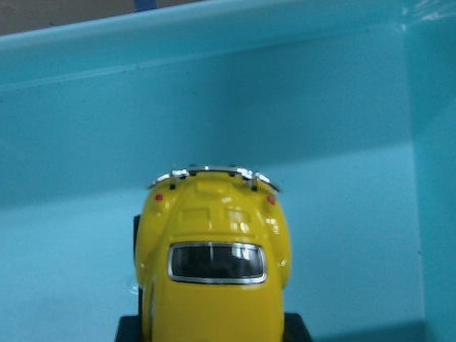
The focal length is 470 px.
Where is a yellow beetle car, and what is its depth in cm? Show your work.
Location: (211, 239)
Opposite edges: (141, 292), (281, 292)
Size in the image = 281 - 141 = 140 px
Actual size: about 4.1 cm
Depth = focal length * actual size / size in the image = 470 * 4.1 / 140 = 13.8 cm
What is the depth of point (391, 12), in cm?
20.7
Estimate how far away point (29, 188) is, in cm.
23.7
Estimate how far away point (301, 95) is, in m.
0.233
